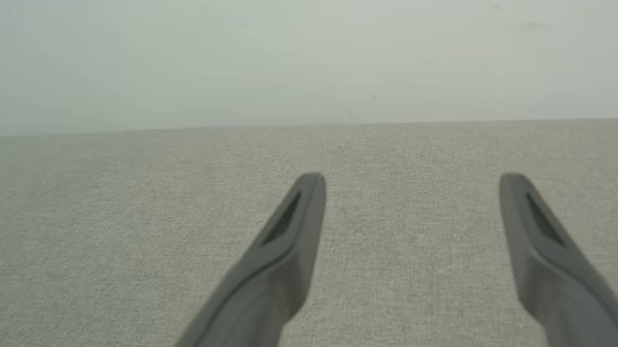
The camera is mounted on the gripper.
Question: farther from camera: the surface at (x=79, y=268) or the surface at (x=407, y=287)?
Answer: surface at (x=79, y=268)

Question: farther from camera: the surface at (x=174, y=35) or the surface at (x=596, y=183)?
Answer: surface at (x=174, y=35)

Question: farther from camera: the surface at (x=75, y=333) or the surface at (x=494, y=84)?
Answer: surface at (x=494, y=84)

Question: Give the depth of the surface at (x=35, y=158) relative to the camera. I need it in cm. Just the number.
Answer: 57.8

Question: Estimate the real-world distance between the surface at (x=494, y=84) and the surface at (x=407, y=287). I need it in cm. Just the number.
Answer: 43.2

